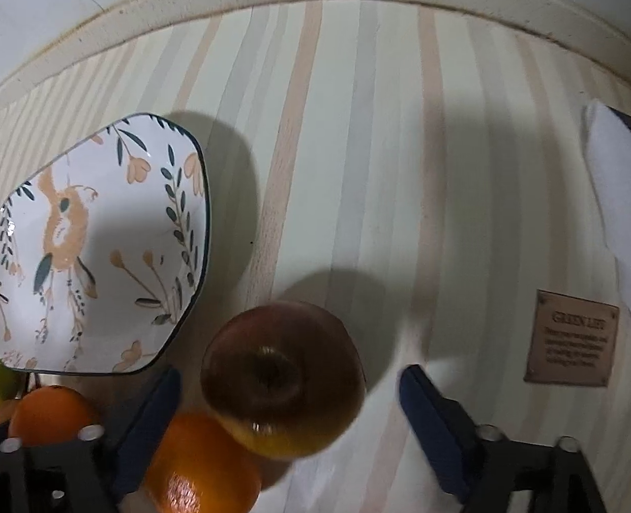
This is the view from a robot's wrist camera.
dist the spot at pixel (226, 345) to the spot at pixel (310, 89) (centimeters)? Reply in plain English.
Answer:
Somewhere around 15.1 centimeters.
Distance, the spot at pixel (241, 422) to the spot at pixel (195, 335) (centimeters)? Reply in plain English.
Answer:
Just about 7.8 centimeters.
Is it the spot at pixel (241, 422) or the spot at pixel (310, 89) that's closer to the camera? Reply in plain English.
Answer:
Should be the spot at pixel (241, 422).
Taking the spot at pixel (226, 345) as the closer one, how much farther is the spot at pixel (367, 357) (centimeters)? Reply in plain English.
Answer:
The spot at pixel (367, 357) sits 4.2 centimeters further back.
How far off is the spot at pixel (195, 335) from whoever took this picture (centimeters)? Reply in plain English.
Answer:
15.7 centimeters or so.
Please compute the straight-line distance between the spot at pixel (243, 245) and the spot at pixel (367, 357). Give it in centimeters. Reply in plain English.
Answer:
Roughly 8.4 centimeters in a straight line.
Given 41 centimeters, is the spot at pixel (363, 83) nearer the camera than that? (yes/no)
Answer:
Yes.
